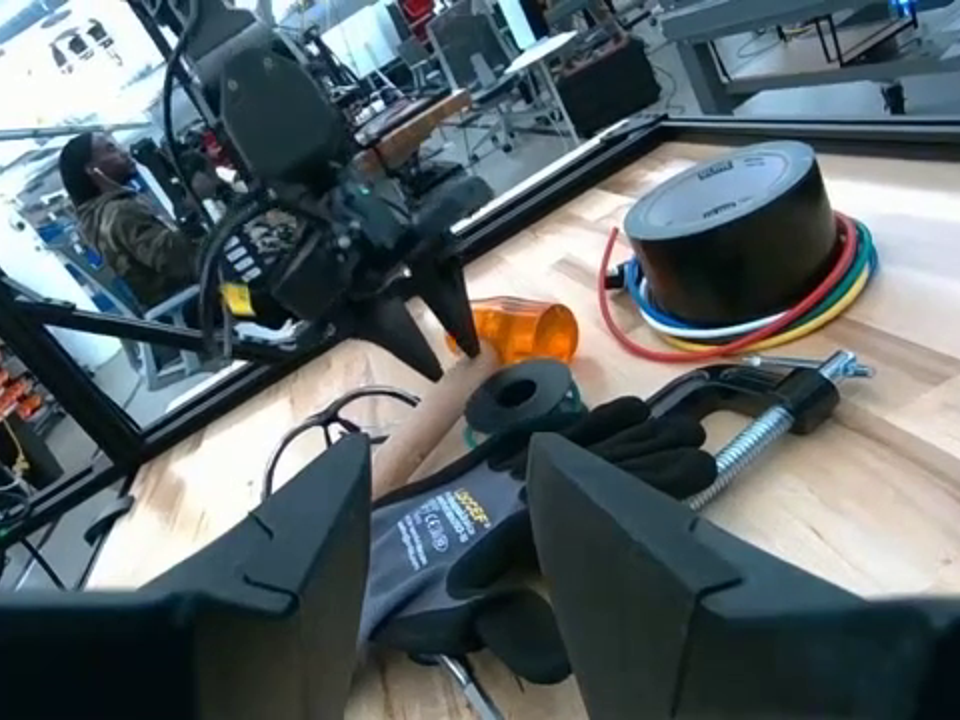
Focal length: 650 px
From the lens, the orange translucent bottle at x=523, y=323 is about 44.9 cm away.
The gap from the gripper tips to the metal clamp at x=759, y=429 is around 23.8 cm.
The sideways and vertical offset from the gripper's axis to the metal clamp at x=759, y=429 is 15.5 cm right and 7.7 cm down.
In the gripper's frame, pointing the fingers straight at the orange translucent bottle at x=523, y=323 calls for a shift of 8.1 cm right and 8.2 cm down.
